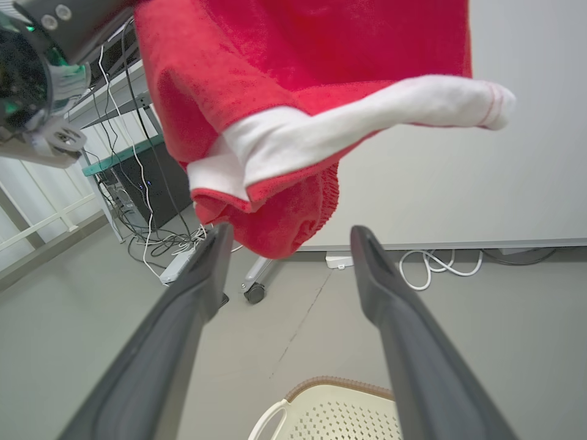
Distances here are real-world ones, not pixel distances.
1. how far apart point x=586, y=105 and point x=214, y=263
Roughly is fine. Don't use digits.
sixty-nine centimetres
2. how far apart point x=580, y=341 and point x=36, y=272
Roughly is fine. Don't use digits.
two hundred eighty-nine centimetres
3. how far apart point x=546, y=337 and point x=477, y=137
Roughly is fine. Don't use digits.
forty centimetres
